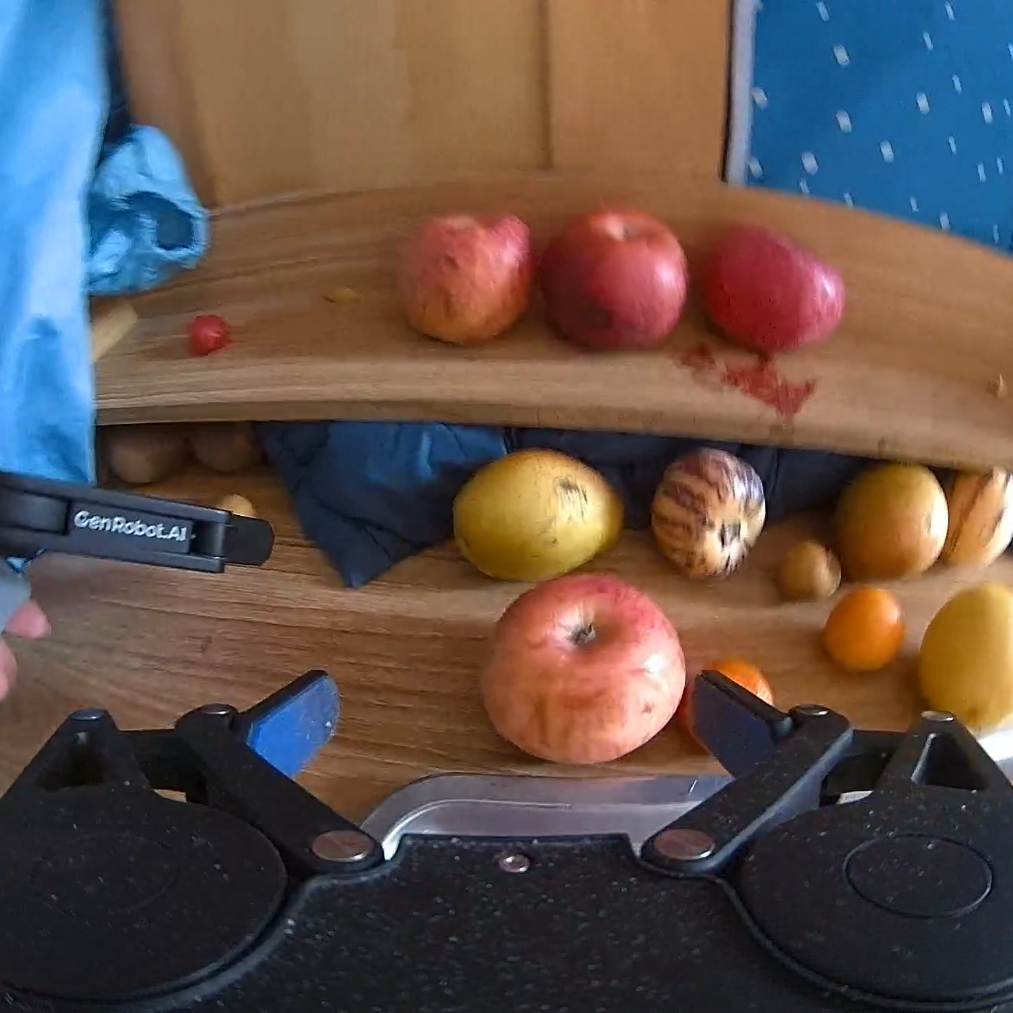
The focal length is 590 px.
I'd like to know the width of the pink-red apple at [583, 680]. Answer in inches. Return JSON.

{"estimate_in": 2.5}

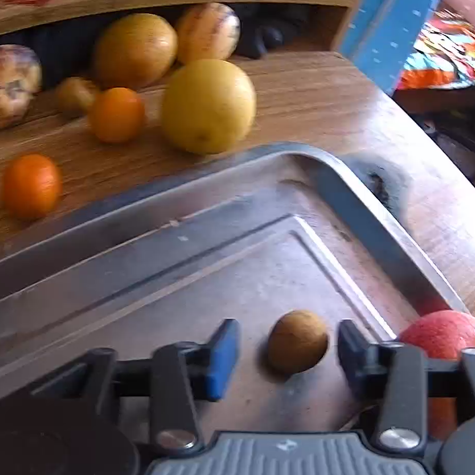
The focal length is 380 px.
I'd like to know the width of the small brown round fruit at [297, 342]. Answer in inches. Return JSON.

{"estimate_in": 1.0}

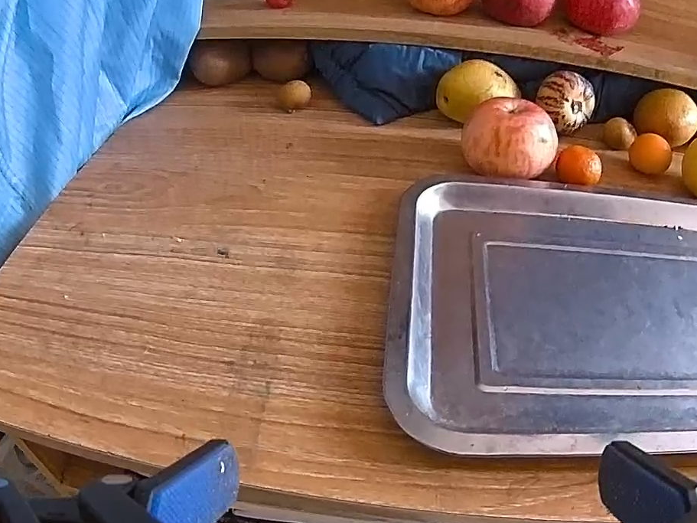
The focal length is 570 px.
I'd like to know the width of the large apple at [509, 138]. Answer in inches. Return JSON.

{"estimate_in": 2.6}

